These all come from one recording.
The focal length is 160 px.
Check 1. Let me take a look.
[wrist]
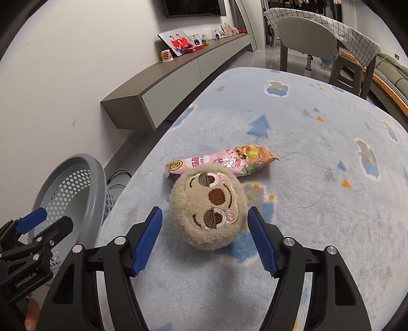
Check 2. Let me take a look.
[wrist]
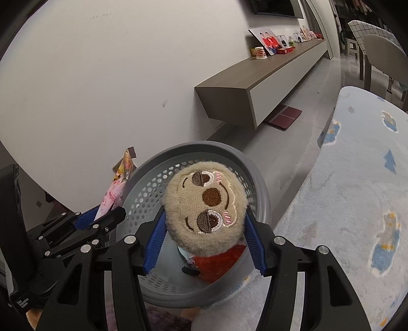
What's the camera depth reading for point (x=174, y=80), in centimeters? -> 62.9 cm
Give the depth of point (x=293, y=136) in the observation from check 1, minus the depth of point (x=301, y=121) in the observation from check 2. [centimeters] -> -63.7 cm
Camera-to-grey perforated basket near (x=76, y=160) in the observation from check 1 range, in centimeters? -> 24.1 cm
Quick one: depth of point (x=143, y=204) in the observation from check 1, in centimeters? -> 17.3 cm
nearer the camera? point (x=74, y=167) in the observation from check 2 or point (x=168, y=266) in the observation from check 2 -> point (x=168, y=266) in the observation from check 2
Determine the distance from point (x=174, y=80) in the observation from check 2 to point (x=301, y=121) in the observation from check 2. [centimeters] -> 79.8 cm
